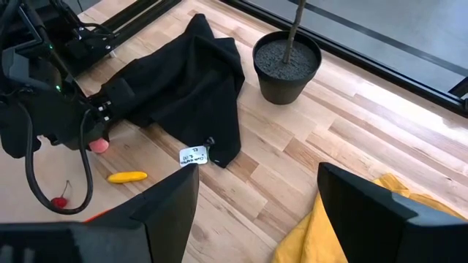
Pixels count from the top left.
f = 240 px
### Please estimate the fingertips' distance from the stem at pixel (297, 14). Measure in centimetres. Number only.
31.5

### what depth is the small white tag at
Measure in centimetres. Number only.
43.5

### For alignment with the small white tag, would you move the gripper left or right?
left

